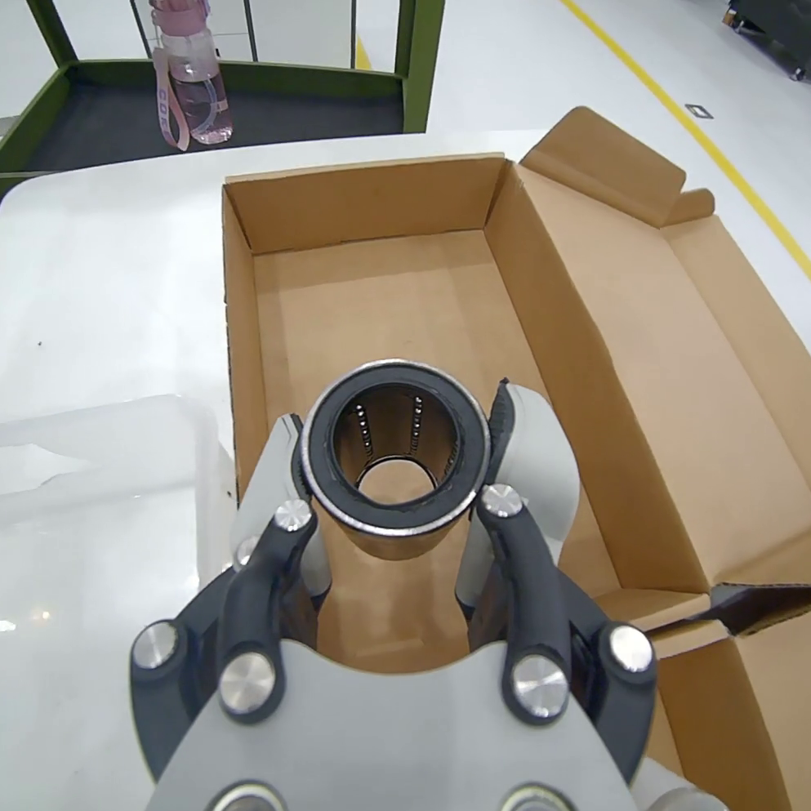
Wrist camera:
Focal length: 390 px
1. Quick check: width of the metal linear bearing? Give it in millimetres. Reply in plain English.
roughly 51 mm
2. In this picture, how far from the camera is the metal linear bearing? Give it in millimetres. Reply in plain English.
Looks like 99 mm.
